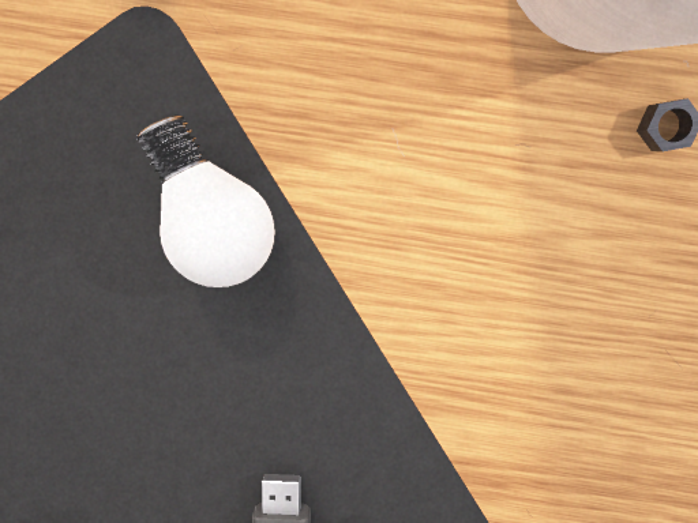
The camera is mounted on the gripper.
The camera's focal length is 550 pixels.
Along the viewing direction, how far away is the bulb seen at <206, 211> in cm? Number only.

13.8

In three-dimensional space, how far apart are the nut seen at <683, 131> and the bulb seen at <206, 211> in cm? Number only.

13.1

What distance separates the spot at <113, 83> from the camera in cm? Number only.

16.0

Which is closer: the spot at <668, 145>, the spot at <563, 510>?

spot at <668, 145>

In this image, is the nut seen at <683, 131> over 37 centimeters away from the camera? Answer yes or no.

No

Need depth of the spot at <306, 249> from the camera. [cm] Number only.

16.8

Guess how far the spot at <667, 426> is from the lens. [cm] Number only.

17.4

